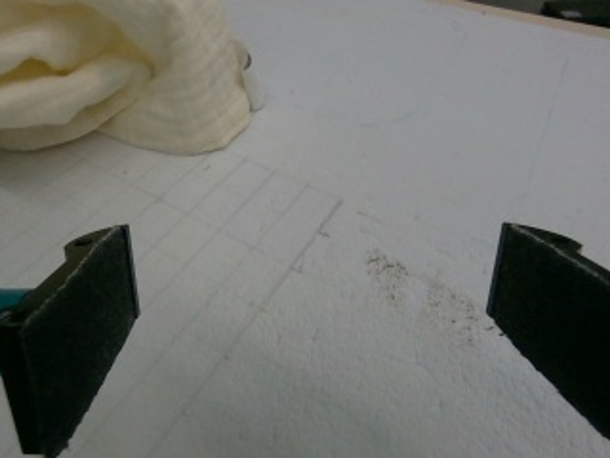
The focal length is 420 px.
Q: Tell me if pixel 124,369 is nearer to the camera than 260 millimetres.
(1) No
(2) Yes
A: 2
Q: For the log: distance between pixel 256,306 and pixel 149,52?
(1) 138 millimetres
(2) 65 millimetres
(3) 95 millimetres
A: 1
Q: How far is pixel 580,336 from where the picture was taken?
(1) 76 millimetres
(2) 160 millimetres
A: 1
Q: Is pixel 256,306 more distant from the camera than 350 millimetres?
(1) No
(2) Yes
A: 1
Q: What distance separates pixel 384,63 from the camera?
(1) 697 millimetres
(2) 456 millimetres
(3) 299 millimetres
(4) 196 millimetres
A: 3
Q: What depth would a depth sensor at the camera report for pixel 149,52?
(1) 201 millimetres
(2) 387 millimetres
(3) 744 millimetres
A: 1
